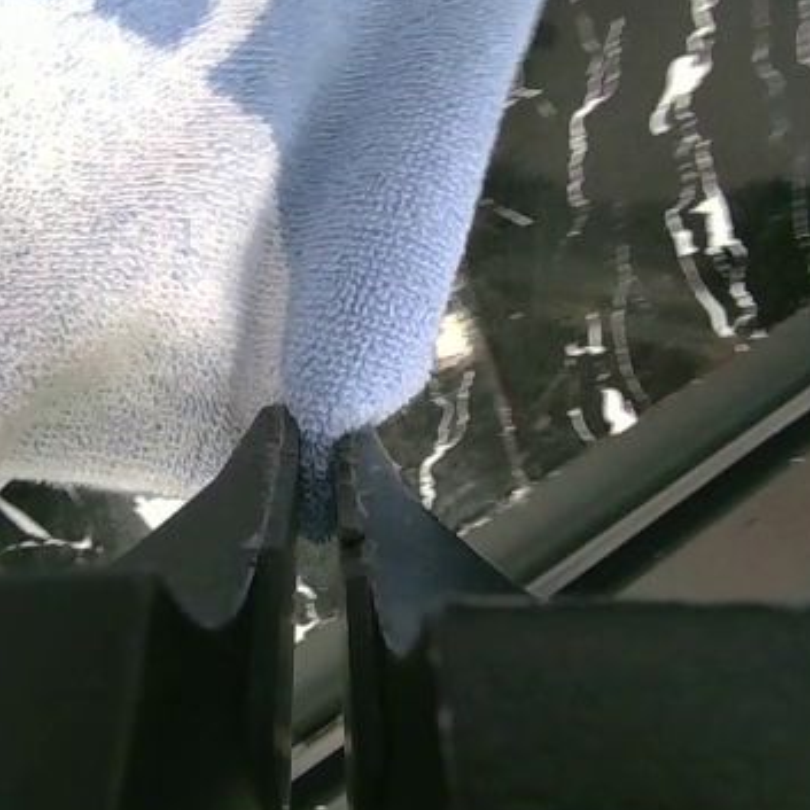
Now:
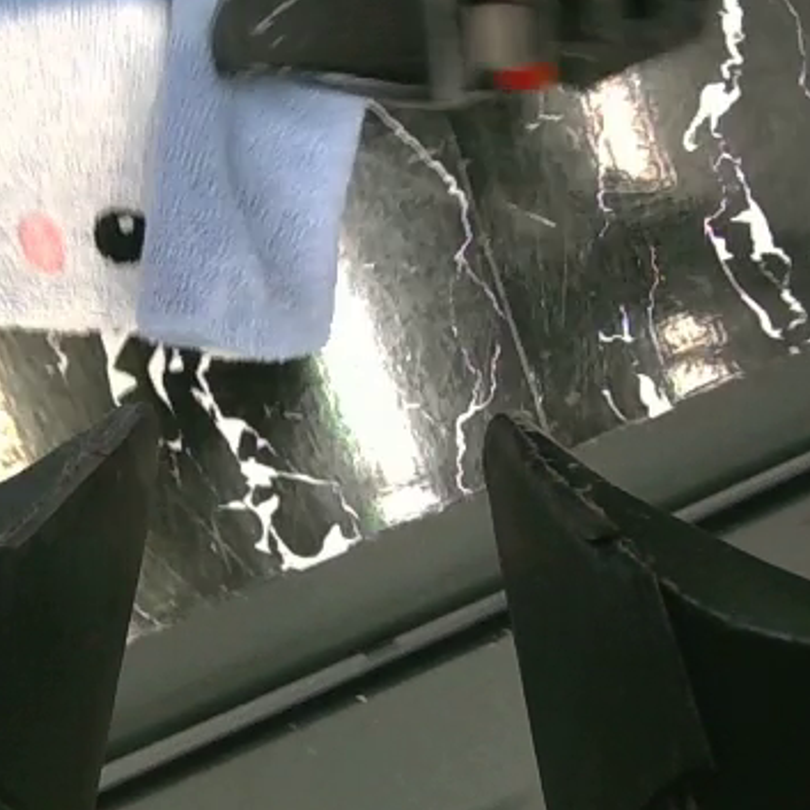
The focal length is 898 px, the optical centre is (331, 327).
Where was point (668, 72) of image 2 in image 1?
[642, 44]
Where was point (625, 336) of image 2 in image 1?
[594, 347]
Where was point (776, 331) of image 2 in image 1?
[729, 329]
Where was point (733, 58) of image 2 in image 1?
[702, 28]
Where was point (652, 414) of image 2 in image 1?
[616, 430]
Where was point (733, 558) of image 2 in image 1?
on the gripper
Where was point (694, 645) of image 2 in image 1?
on the gripper
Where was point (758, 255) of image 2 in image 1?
[716, 249]
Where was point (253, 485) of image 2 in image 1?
hidden
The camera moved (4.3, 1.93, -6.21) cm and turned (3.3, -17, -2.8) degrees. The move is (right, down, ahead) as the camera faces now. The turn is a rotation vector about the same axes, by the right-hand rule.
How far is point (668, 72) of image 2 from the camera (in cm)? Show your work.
Match in image 1: (642, 44)
Lens distortion: small
With the camera's turn undone = (642, 44) rotated by (-3.3, 17, 2.8) degrees = (992, 82)
Disparity in x = 992 - 668 = 324 px
Pixels from centre = 992 - 331 = 661 px
Depth = (focal length * move right - pixels from centre * move ahead) / disparity = (898 * 4.3 - 661 * (-6.21)) / 324 = (3861.4 - (-4104.81)) / 324 = 7966.21 / 324 = 24.6 cm
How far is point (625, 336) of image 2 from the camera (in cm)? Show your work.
Match in image 1: (594, 347)
Lens distortion: small
With the camera's turn undone = (594, 347) rotated by (-3.3, 17, 2.8) degrees = (920, 428)
Disparity in x = 920 - 625 = 295 px
Pixels from centre = 920 - 331 = 589 px
Depth = (focal length * move right - pixels from centre * move ahead) / disparity = (898 * 4.3 - 589 * (-6.21)) / 295 = (3861.4 - (-3657.69)) / 295 = 7519.09 / 295 = 25.5 cm
